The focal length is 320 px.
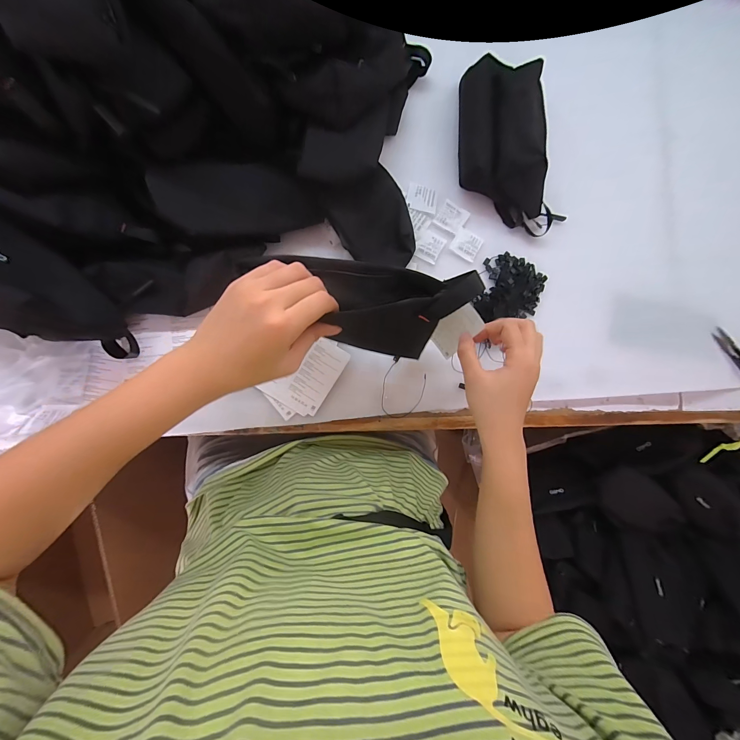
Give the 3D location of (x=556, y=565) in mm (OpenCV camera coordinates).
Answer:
(392, 409, 670)

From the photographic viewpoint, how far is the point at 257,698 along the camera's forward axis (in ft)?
0.562

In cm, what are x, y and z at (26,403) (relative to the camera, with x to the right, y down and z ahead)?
(-36.0, 3.5, 33.5)

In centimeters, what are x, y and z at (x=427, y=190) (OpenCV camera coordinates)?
(7.8, -24.6, 43.7)

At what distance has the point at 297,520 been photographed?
1.033ft

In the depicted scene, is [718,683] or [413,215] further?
[718,683]

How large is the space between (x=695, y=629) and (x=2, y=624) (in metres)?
1.005

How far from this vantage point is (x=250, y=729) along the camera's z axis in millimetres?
159

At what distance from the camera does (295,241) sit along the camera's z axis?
41.1cm

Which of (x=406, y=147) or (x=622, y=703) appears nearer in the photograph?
(x=622, y=703)

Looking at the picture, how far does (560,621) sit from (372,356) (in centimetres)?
32.1

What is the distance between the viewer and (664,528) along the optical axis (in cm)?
62.8

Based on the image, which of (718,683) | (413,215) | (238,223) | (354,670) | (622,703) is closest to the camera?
(354,670)

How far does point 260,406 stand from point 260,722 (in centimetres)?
28.3

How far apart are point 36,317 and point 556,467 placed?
81.5 cm

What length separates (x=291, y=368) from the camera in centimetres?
26.5

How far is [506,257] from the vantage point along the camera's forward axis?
0.445 meters

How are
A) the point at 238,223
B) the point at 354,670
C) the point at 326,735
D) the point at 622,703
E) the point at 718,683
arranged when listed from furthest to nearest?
the point at 718,683
the point at 238,223
the point at 622,703
the point at 354,670
the point at 326,735

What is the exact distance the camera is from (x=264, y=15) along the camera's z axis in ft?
0.910

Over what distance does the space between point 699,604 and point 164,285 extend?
1.055 meters

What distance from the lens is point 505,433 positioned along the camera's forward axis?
30.8 cm

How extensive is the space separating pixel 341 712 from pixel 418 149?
0.570 metres

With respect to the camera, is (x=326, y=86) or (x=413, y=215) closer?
(x=326, y=86)
